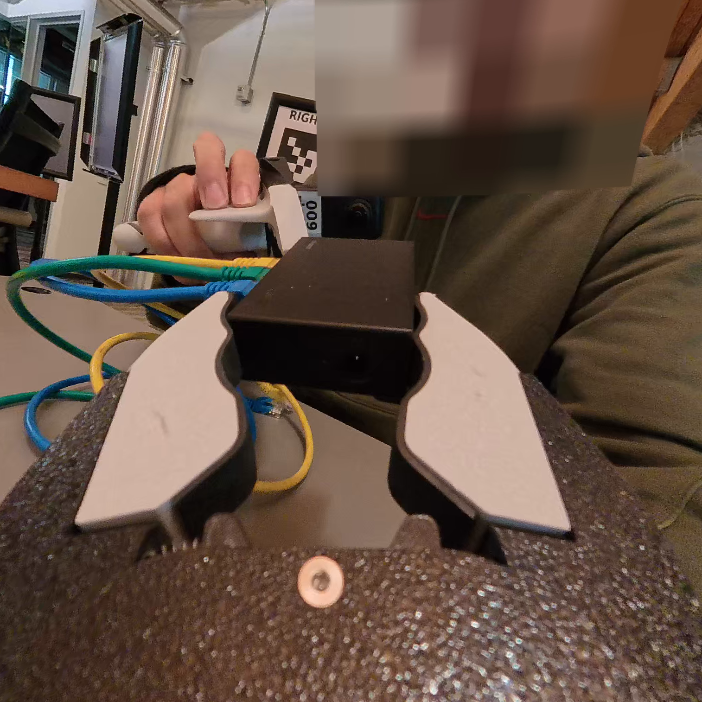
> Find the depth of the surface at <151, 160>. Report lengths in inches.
About 131.0 in
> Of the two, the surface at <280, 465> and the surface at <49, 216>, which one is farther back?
The surface at <49, 216>
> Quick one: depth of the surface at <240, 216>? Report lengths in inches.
About 7.3 in
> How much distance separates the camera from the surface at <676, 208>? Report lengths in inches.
About 13.4 in
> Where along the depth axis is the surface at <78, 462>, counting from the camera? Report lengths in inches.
About 2.6 in
